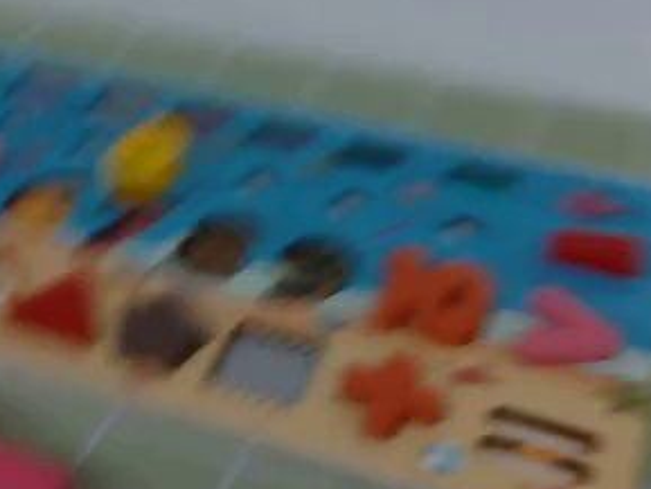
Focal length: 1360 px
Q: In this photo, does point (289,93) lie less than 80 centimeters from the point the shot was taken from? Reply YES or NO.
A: YES
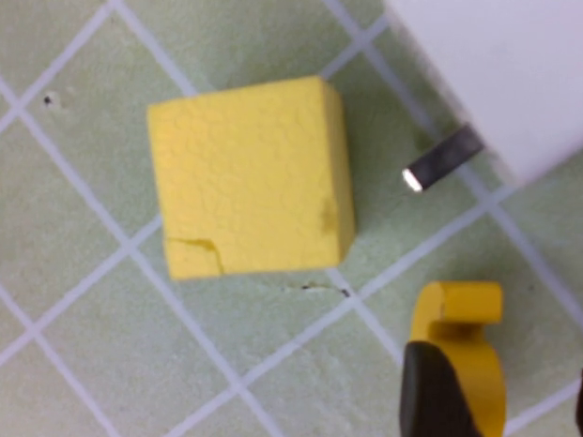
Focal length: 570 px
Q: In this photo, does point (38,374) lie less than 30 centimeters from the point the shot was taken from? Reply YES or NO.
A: YES
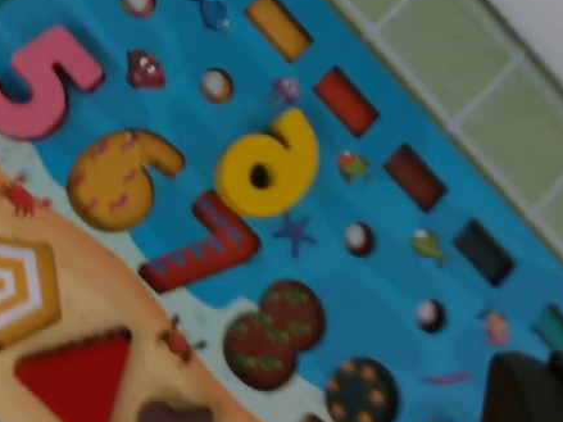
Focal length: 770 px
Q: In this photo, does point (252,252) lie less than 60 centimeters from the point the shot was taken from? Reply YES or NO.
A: YES
